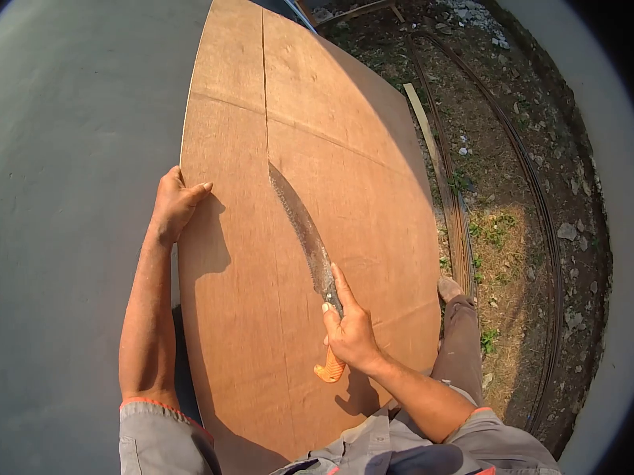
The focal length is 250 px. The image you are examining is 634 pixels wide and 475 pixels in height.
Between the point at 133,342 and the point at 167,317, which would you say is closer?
the point at 133,342

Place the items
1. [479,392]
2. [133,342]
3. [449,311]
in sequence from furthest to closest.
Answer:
[449,311]
[479,392]
[133,342]

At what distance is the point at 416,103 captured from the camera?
1.211 metres

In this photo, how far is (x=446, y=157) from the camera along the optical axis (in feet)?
3.802

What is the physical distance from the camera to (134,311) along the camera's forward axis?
24.2 cm

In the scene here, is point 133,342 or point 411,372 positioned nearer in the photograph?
point 133,342

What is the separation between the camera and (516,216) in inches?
37.32

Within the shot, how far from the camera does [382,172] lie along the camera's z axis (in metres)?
0.888

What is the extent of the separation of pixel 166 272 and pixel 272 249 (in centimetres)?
21.8

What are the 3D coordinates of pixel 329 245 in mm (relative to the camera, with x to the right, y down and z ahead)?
(32, 20, 595)

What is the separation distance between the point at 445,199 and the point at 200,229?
1194 mm

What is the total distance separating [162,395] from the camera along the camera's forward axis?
0.223 metres

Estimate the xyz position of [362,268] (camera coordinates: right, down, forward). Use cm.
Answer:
(12.9, 8.5, 68.1)

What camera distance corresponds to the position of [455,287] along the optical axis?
1.085 m

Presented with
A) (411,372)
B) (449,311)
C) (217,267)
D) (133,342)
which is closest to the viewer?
(133,342)

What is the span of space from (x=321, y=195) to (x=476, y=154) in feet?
3.479

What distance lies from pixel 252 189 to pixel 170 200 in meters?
0.183

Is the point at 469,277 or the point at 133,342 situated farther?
the point at 469,277

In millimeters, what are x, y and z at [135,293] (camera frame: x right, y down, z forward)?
(-242, 73, 256)

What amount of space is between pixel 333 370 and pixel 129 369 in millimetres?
314

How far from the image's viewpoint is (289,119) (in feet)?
1.904

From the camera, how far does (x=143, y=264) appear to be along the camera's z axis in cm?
27.1

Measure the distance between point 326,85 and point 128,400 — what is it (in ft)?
3.160
